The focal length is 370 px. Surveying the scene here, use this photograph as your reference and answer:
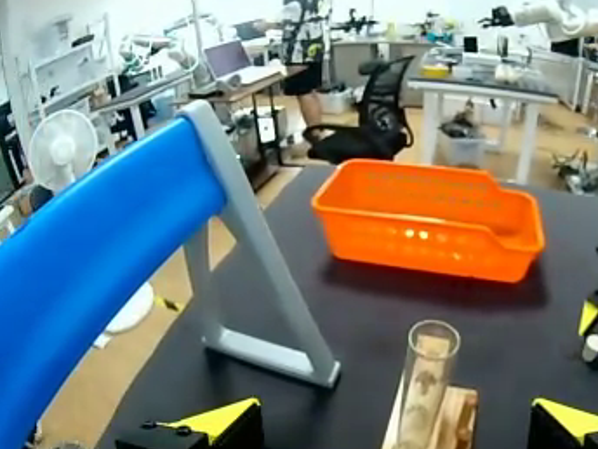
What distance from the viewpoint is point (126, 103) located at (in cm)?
263.0

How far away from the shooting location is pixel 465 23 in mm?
4008

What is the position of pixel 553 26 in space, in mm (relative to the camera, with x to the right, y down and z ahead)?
(1044, -947, 1191)

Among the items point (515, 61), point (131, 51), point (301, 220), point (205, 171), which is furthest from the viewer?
point (131, 51)

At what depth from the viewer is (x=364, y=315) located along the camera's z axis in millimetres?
415

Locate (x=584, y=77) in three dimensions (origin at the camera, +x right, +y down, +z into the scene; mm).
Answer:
(3407, -2048, 3373)

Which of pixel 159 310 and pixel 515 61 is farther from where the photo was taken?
pixel 515 61

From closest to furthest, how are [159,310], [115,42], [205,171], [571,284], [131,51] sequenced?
[205,171] < [571,284] < [159,310] < [131,51] < [115,42]

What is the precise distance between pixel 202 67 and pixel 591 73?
4.239m

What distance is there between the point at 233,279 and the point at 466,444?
0.366 meters

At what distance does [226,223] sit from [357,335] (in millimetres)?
210

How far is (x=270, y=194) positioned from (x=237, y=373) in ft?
6.955

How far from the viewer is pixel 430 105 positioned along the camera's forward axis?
1.667m

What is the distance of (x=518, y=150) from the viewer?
8.674 ft

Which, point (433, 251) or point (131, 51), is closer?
point (433, 251)

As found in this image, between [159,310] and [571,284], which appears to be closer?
[571,284]

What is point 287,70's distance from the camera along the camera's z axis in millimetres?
2217

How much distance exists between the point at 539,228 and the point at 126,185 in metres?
0.445

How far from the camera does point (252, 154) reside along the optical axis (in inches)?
107.12

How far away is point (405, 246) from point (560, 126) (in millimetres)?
3855

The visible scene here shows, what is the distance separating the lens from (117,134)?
377.9cm

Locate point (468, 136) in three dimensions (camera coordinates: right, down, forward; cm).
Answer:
(110.0, -61.9, 224.5)

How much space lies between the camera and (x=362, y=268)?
19.07 inches
